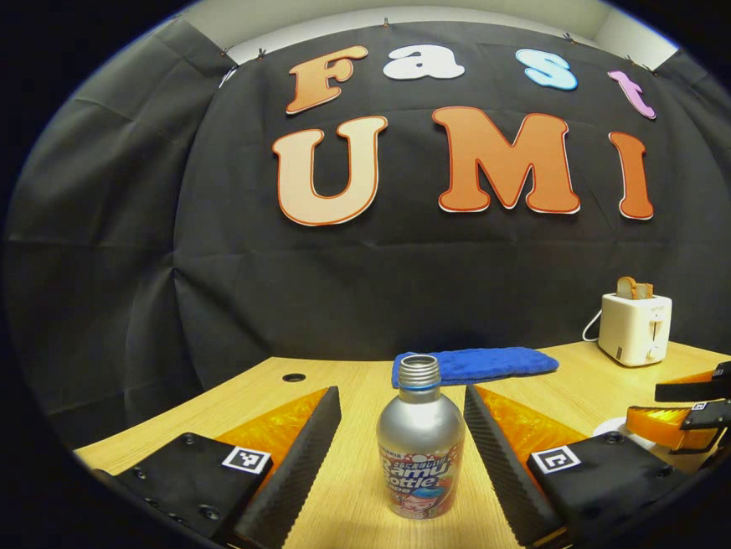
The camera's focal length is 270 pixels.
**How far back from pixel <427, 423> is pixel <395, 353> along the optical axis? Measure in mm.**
approx. 480 mm

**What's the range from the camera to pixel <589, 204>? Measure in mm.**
approx. 490 mm

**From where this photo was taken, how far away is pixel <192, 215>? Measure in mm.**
approx. 620 mm

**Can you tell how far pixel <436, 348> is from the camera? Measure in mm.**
approx. 600 mm

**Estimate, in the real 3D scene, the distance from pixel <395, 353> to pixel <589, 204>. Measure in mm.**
approx. 669 mm

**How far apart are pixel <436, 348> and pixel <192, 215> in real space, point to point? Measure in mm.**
approx. 761 mm

